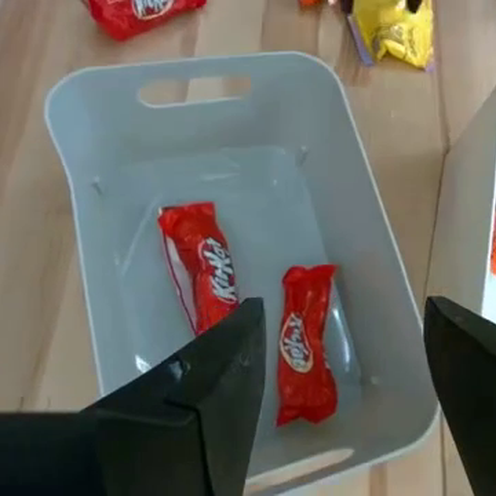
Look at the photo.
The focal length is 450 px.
Q1. If a zoomed-in crop is centered on the red candy @ (306, 383) and I want it on the yellow candy packet @ (391, 29) instead, which way do I slide the crop, left or right? Answer in JSON.
A1. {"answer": "right"}

Q2. To avoid crossing, the arm entering from the image's left edge should take which object, the yellow candy packet @ (391, 29) or the red candy @ (306, 383)? Answer in JSON.
A2. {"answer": "the red candy"}

Q3. If this image loads line by line from the bottom up, which of the yellow candy packet @ (391, 29) or the red candy @ (306, 383) appears on screen first? Answer in JSON.
A3. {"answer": "the red candy"}

